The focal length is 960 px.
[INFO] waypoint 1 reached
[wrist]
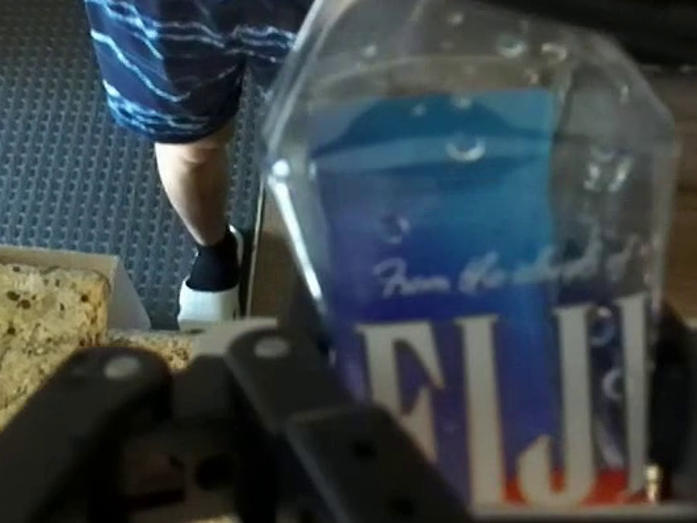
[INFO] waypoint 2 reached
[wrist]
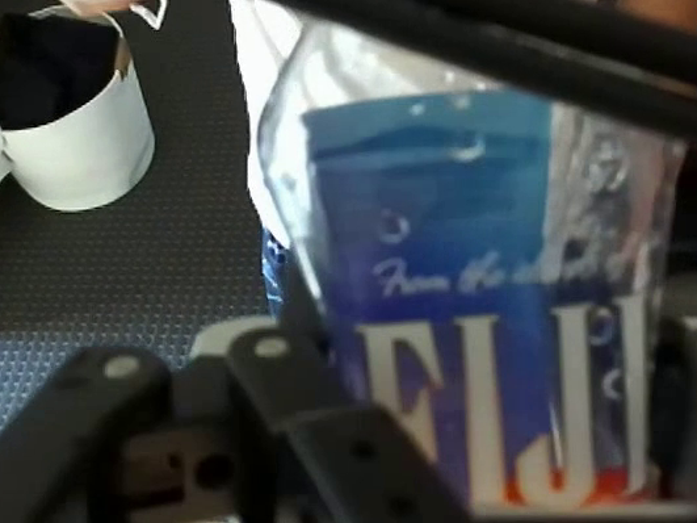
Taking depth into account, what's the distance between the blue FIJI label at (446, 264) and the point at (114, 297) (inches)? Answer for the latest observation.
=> Roughly 81.0 inches
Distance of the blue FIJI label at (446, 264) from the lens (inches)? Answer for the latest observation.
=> Roughly 5.1 inches
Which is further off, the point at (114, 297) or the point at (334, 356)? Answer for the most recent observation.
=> The point at (114, 297)
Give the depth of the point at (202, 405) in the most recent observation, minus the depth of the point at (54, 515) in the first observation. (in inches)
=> 1.1 inches
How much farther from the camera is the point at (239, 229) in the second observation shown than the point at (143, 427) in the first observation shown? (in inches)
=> 81.4 inches
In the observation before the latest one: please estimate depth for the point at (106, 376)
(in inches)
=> Roughly 4.5 inches
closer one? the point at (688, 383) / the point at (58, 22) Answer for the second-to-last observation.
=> The point at (688, 383)
